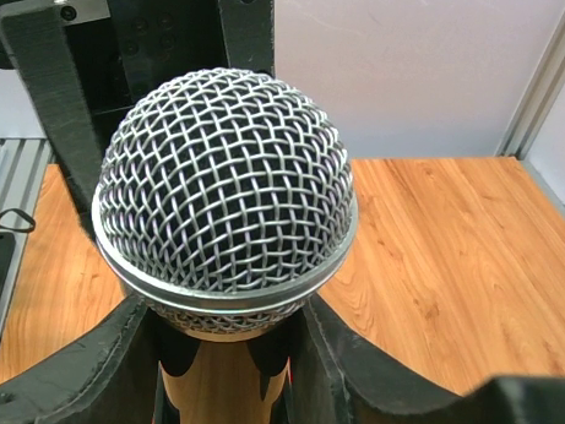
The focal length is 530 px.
**I need the width of the microphone seen at (227, 208). Use m. Tell me briefly.**
Probably around 0.047 m.

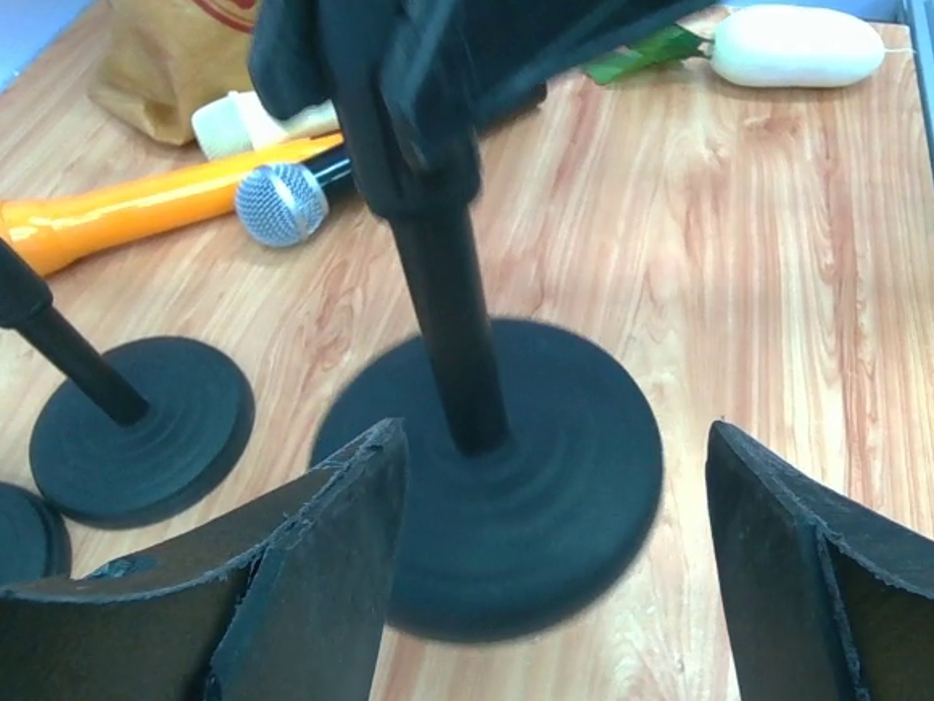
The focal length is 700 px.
**I need the width of the white radish toy. Use m. Tell me briefly.**
Probably around 0.058 m.

